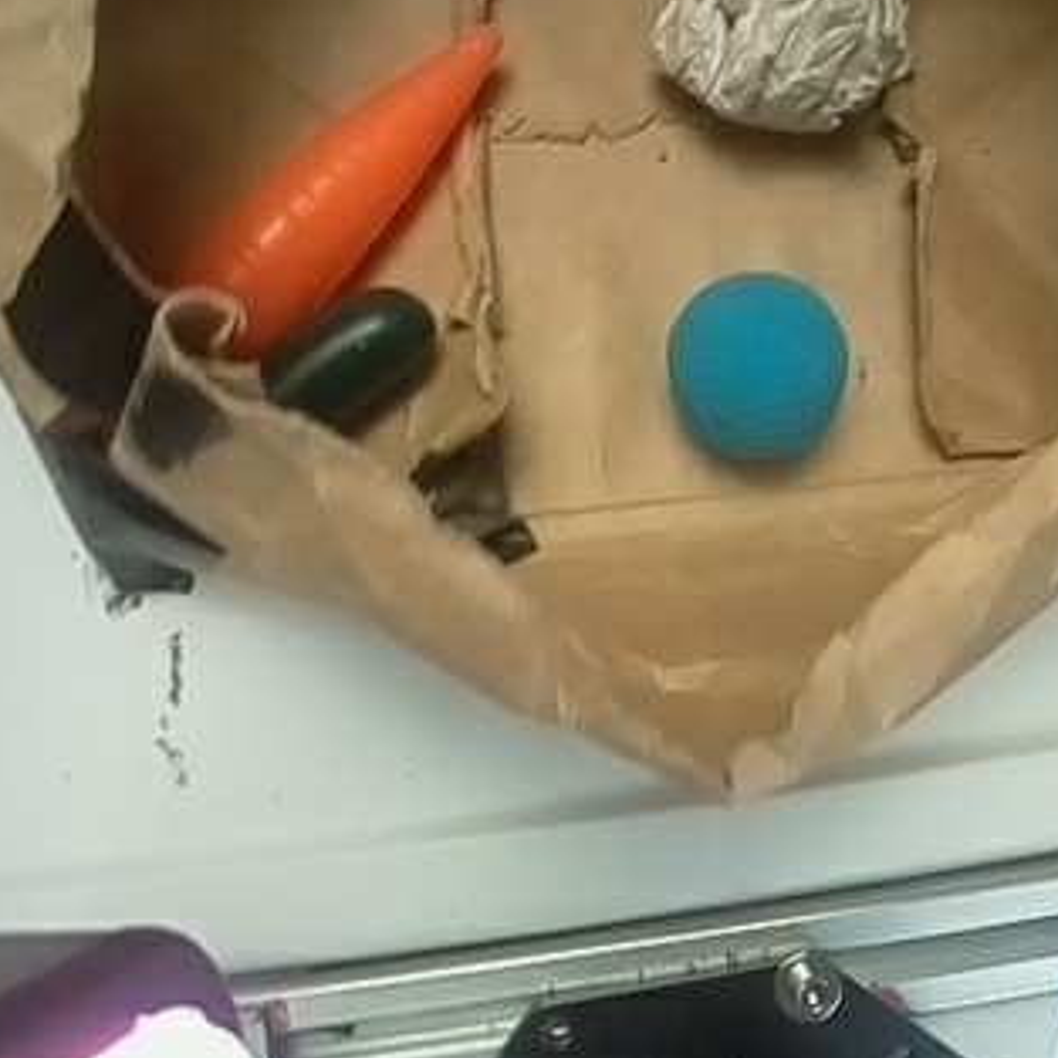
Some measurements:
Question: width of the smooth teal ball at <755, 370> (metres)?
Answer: It measures about 0.039 m.

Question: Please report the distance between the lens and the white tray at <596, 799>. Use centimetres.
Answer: The depth is 26.8 cm.

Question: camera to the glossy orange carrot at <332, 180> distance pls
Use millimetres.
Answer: Depth: 250 mm.

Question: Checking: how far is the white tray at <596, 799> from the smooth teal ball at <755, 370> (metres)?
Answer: Somewhere around 0.107 m.

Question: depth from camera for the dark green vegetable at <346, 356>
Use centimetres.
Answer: 24.6 cm or so.

